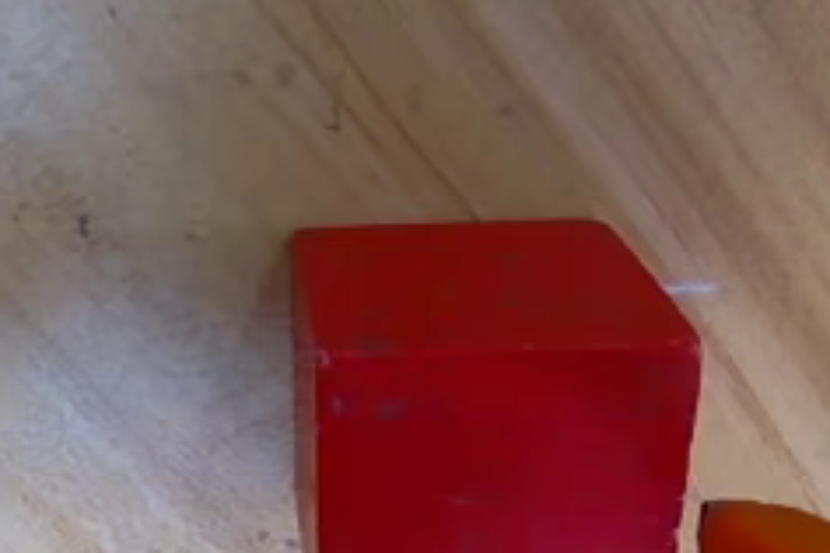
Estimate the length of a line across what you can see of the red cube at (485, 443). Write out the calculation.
Real span ≈ 4.1 cm
Endpoints: (298, 448), (687, 439)
Span in pixels = √((687 − 298)² + (448 − 439)²) = 389 px
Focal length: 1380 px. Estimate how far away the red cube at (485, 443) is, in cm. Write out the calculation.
Depth = focal length × real span ÷ span in pixels = 1380 × 4.1 ÷ 389 = 14.5 cm
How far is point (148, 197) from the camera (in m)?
0.17
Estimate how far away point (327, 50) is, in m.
0.16
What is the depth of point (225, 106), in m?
0.17
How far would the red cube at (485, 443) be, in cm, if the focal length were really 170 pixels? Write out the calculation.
Depth = focal length × real span ÷ span in pixels = 170 × 4.1 ÷ 389 = 1.8 cm
